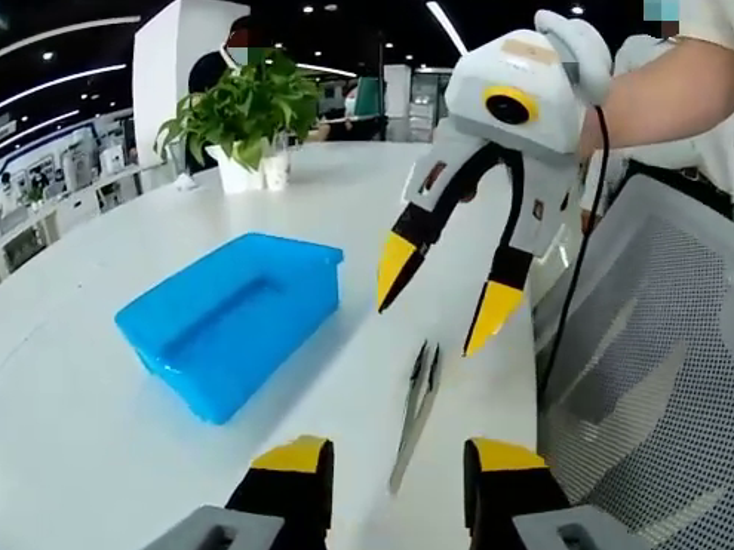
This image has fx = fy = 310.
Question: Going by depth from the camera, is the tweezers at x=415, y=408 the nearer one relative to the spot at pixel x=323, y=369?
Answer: Yes

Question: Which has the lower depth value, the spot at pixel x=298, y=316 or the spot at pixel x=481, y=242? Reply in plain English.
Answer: Going with the spot at pixel x=298, y=316.

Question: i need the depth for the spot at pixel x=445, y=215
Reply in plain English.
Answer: Close to 18.2 centimeters.

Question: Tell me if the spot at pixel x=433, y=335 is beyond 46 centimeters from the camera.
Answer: No

